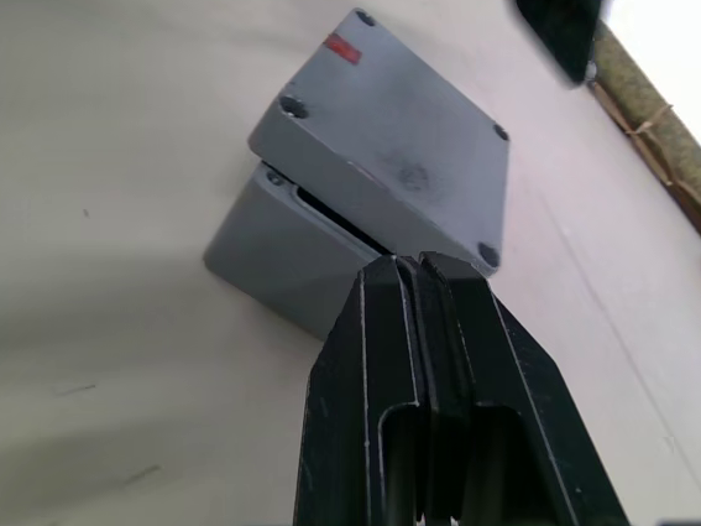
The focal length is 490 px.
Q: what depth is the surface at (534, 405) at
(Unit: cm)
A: It's 6.1 centimeters away.
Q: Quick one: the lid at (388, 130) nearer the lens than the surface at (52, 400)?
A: No.
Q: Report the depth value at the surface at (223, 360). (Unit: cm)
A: 11.5 centimeters or so.
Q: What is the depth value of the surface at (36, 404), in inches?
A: Somewhere near 3.5 inches.
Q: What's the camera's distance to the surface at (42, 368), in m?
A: The surface at (42, 368) sits about 0.092 meters away.
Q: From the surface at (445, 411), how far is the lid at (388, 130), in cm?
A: My estimate is 8.6 centimeters.
